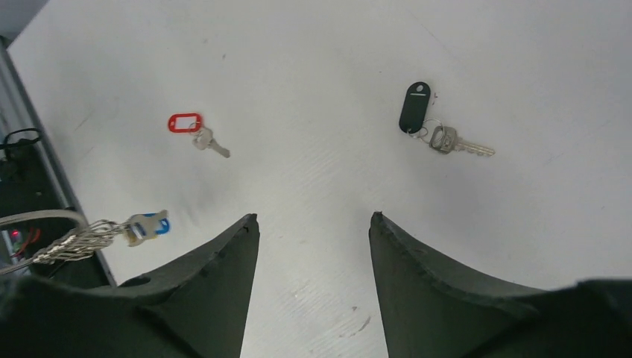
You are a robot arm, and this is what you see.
(1) With zero at the image's left edge, would a horizontal ruler reading at the red-tagged key at pixel (185,122) exceed one at the black-tagged key at pixel (417,93)?
Solution: no
(2) To push the red-tagged key at pixel (185,122) away from the black-tagged key at pixel (417,93), should I put my hand on the left or right side of the red-tagged key at pixel (185,122), as seen from the camera?
Solution: right
